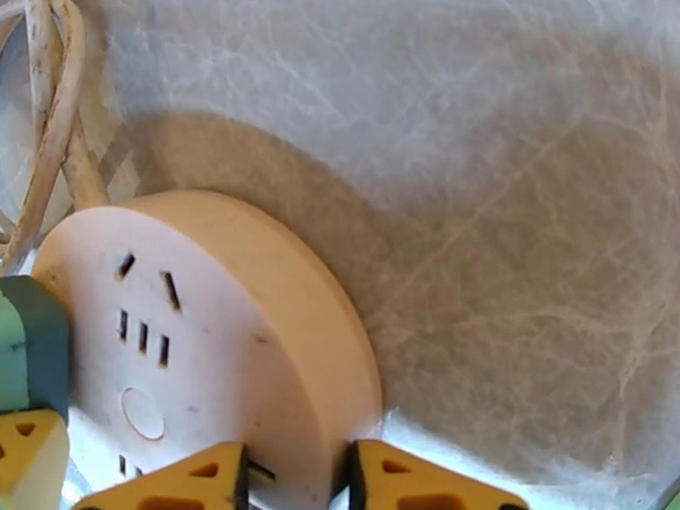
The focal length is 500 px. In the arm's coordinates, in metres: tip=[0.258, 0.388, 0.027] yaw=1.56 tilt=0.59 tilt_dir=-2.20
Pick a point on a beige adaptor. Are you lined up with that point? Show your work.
Beige adaptor: at (217, 333)
Spot straight below the gripper: (309, 442)
Offset right in the picture: about -0.016 m
Offset up in the picture: about 0.024 m
Picture right, in the arm's axes = (cos(yaw), sin(yaw)) = (cos(1.56), sin(1.56)) = (0.011, 1.000)
Picture up, in the arm's axes = (-sin(yaw), cos(yaw)) = (-1.000, 0.011)
Move = offset right * picture right + offset up * picture up = -0.016 * (0.011, 1.000) + 0.024 * (-1.000, 0.011) = (-0.024, -0.016) m
New position = tip + move = (0.258, 0.388) + (-0.024, -0.016) = (0.234, 0.372) m
Distance to move = sqrt((-0.024)^2 + (-0.016)^2) = 0.029 m
Lined up (within 0.02 m)? 0.029 >= 0.02, so no
